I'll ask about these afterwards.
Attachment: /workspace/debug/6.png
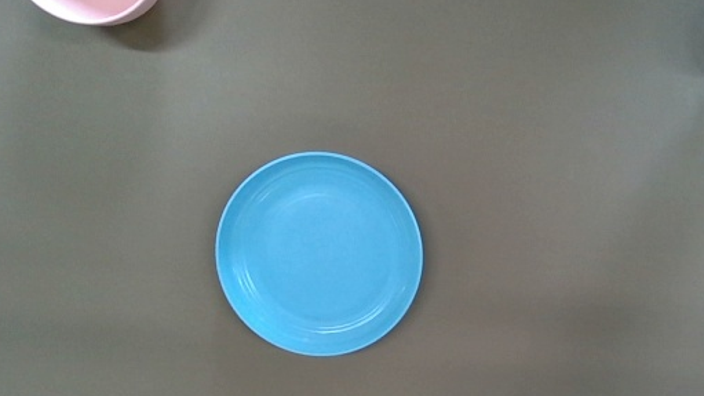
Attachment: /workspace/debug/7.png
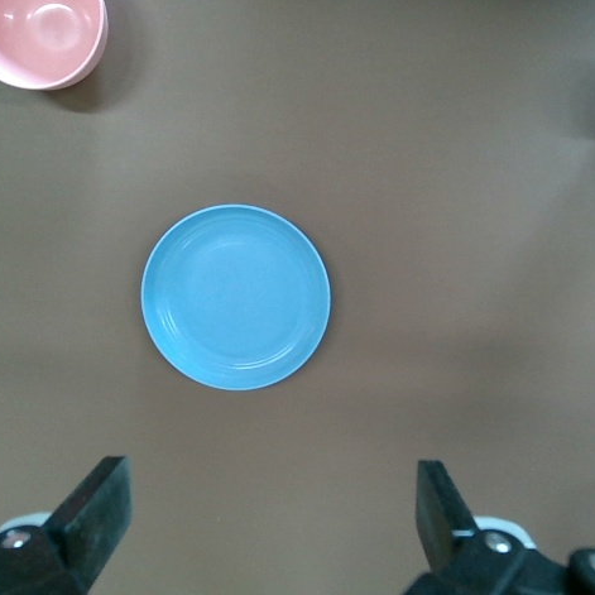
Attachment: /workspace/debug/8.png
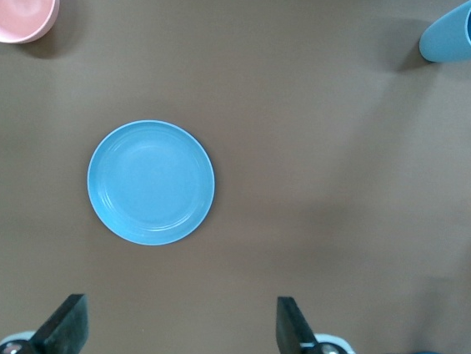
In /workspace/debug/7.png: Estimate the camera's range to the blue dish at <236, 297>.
0.537 meters
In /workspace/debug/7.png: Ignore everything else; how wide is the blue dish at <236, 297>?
0.202 meters
